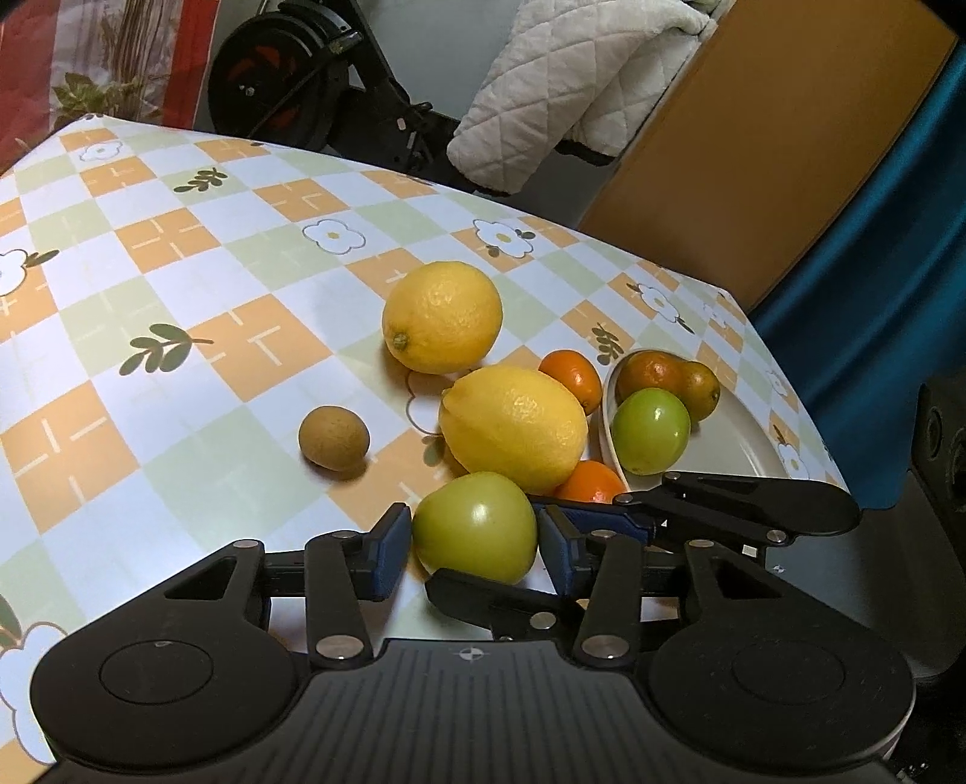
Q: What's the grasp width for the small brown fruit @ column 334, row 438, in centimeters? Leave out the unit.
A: 2.9
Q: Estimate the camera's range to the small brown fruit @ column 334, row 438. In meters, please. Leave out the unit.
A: 0.170
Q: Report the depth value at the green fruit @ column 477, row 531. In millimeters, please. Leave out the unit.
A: 144
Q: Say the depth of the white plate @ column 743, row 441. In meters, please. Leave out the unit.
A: 0.318
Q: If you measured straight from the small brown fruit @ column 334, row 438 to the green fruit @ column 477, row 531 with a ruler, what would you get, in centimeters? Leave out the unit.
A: 6.7
